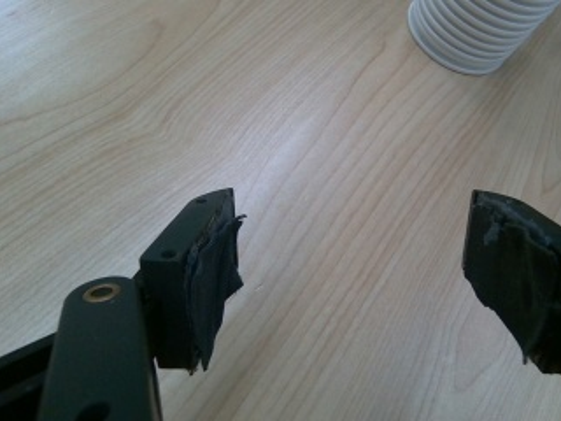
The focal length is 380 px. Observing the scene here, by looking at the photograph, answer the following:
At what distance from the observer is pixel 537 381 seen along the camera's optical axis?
0.162 m

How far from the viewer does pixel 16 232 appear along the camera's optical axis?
6.06 inches

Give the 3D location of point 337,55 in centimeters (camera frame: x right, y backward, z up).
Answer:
(3.4, -21.9, 9.0)

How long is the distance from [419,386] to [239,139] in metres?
0.137

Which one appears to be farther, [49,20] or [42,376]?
[49,20]

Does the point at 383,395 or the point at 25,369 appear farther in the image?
the point at 383,395

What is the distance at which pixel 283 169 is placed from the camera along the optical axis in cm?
18.4

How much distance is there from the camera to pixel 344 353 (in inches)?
6.08

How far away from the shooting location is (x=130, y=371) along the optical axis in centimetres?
5.4

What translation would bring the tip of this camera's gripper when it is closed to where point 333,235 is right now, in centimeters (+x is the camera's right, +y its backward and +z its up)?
(0.5, -6.4, -1.0)

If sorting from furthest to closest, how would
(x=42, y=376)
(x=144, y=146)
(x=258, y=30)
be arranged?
(x=258, y=30) → (x=144, y=146) → (x=42, y=376)

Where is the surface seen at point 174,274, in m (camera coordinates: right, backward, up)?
(-0.019, -0.071, -0.012)

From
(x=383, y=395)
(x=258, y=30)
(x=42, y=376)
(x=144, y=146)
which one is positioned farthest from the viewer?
(x=258, y=30)

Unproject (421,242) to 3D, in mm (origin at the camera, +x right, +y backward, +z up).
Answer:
(69, -180, -16)

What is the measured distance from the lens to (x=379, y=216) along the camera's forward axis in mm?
182

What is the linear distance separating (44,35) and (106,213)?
0.322 ft

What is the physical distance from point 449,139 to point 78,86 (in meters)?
0.192

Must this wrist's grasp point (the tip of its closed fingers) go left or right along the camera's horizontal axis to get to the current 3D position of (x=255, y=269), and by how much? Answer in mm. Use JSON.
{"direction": "left", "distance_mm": 30}

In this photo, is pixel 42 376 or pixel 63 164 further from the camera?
pixel 63 164

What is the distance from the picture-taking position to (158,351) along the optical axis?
0.076m

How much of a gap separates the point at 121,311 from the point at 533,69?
29.4 centimetres

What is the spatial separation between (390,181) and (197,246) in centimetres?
13.7

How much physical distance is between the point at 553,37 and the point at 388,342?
26.5cm

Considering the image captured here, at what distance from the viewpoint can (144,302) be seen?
7.2 cm

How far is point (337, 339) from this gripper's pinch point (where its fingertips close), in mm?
69

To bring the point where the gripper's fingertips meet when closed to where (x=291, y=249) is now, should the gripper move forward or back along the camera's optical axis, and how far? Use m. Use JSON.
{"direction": "forward", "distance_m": 0.058}

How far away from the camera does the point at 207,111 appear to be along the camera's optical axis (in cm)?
19.0
